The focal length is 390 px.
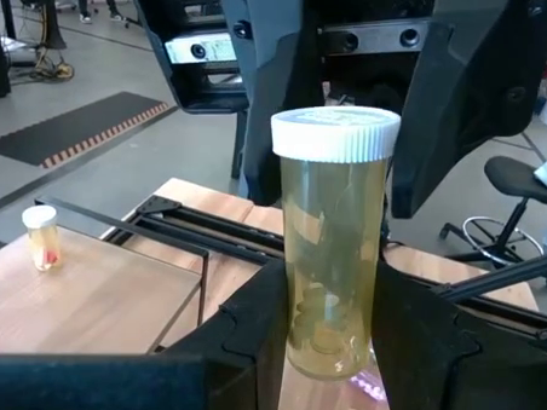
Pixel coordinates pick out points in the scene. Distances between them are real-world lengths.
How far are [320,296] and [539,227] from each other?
2858mm

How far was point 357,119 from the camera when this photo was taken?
82mm

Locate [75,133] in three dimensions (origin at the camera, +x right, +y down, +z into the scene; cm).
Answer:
(-139.3, -50.4, 285.7)

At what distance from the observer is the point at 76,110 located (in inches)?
125.76

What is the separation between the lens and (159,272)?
1.324 ft

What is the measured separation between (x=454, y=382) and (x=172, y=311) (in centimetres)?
33.9

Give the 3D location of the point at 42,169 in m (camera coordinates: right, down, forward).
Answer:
(-1.366, -0.208, 2.408)

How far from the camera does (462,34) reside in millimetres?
95

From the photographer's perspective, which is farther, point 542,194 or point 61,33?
point 61,33

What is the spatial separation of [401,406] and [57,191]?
8.187 feet

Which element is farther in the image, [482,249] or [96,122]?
[96,122]

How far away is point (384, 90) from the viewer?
0.150 m

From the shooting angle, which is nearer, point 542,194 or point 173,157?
point 542,194

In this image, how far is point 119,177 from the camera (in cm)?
246.3

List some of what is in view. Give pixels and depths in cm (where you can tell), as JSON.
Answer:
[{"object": "shelf", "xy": [90, 292], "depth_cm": 37.1}, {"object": "small orange bottle", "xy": [41, 236], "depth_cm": 37.3}, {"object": "clear yellow bottle", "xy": [330, 252]}]

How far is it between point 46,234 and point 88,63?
448.3 cm

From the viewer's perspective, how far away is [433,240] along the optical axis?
7.313 ft

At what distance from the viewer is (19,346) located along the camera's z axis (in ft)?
1.037
